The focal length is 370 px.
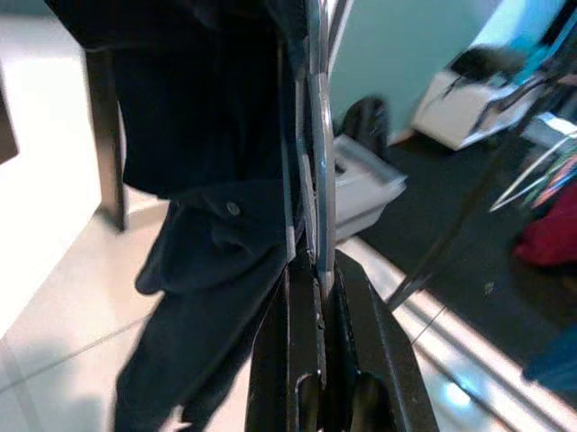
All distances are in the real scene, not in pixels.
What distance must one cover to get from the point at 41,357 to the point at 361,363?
1047mm

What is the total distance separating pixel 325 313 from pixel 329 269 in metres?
0.011

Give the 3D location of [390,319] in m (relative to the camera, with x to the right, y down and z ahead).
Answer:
(0.022, 0.023, 0.078)

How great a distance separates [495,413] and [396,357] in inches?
46.88

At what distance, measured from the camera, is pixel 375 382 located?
0.063 m

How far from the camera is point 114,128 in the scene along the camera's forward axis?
0.919 metres

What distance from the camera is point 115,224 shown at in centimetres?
112.6

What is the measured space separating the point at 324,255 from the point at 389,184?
1075mm

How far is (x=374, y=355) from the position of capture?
67 mm

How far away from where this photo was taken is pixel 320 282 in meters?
0.084

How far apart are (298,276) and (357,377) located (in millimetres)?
25

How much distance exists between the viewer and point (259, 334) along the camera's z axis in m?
0.073

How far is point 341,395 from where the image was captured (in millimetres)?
68

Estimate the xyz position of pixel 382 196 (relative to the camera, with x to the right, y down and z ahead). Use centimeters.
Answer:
(28.5, -4.8, 109.3)

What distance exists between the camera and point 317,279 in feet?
0.275

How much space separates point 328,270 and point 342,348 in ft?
0.065

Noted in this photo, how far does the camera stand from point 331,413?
0.070 metres

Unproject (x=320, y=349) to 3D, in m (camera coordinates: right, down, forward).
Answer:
(0.006, 0.025, 0.068)
